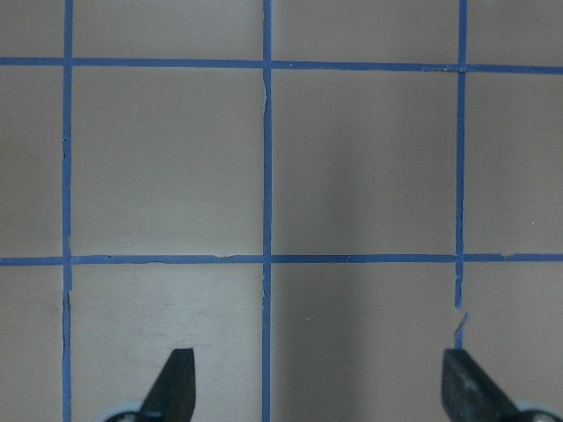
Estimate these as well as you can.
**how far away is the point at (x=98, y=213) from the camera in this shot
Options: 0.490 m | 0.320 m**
0.490 m

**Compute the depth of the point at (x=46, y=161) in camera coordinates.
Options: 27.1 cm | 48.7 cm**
48.7 cm

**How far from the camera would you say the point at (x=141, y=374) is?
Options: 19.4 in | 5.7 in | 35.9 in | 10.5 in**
19.4 in

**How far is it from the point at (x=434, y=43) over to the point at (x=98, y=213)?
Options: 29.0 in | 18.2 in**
18.2 in

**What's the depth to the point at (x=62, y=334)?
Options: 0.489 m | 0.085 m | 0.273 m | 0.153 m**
0.489 m

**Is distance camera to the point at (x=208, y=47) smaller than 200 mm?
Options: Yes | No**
No

